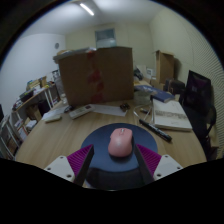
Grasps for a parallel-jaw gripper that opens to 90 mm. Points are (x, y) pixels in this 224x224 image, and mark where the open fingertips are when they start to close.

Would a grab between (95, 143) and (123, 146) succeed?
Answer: No

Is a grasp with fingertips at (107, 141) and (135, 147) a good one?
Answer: Yes

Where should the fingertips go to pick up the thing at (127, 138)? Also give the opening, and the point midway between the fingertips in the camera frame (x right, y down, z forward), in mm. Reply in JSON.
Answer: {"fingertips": [[107, 141], [135, 142]], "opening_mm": 82, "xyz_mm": [26, 88, 241]}

